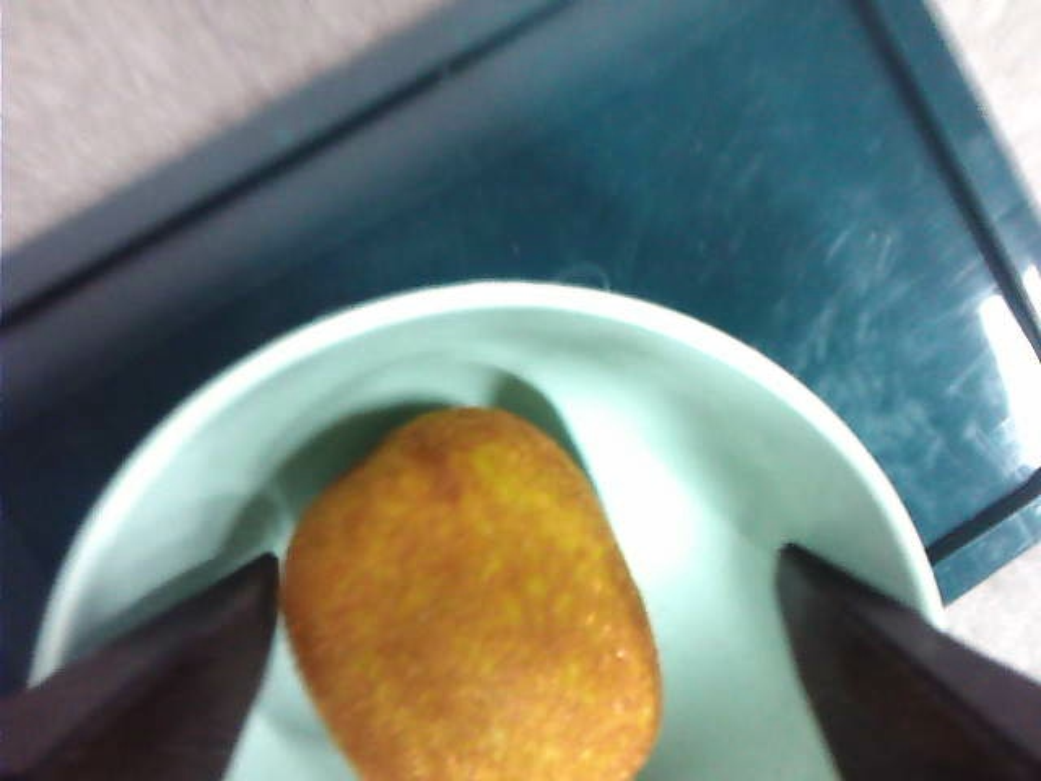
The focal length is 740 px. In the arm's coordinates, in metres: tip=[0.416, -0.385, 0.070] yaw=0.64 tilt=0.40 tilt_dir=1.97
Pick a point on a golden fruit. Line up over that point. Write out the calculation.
Golden fruit: pixel (474, 594)
Spot straight below the gripper: (538, 569)
Error right in the picture ≈ -0.011 m
Error up in the picture ≈ -0.001 m
Picture right, in the arm's axes = (cos(yaw), sin(yaw)) = (cos(0.64), sin(0.64)) = (0.802, 0.597)
Picture up, in the arm's axes = (-sin(yaw), cos(yaw)) = (-0.597, 0.802)
Move = error right * picture right + error up * picture up = -0.011 * (0.802, 0.597) + (-0.001) * (-0.597, 0.802) = (-0.008, -0.007) m
New position = tip + move = (0.416, -0.385) + (-0.008, -0.007) = (0.408, -0.392) m
Length of the move = sqrt((-0.008)^2 + (-0.007)^2) = 0.011 m
Lined up before moving (within 0.02 m)? 0.011 < 0.02, so yes
